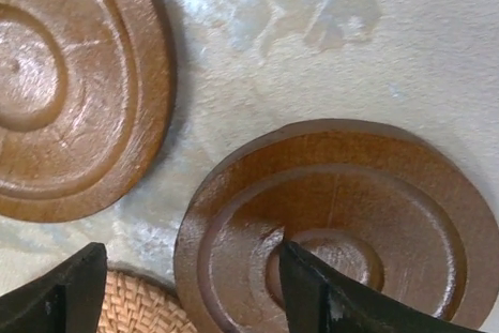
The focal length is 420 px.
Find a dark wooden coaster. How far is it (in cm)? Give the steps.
Location: (361, 193)
Endpoints: (178, 290), (481, 196)
Apparent span = sqrt((481 - 178)^2 + (290 - 196)^2) = 317 px
Actual span ≈ 10.5 cm
Depth = focal length * actual span / apparent span = 420 * 10.5 / 317 = 13.9 cm
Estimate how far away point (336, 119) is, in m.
0.130
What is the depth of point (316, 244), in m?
0.145
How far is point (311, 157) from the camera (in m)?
0.129
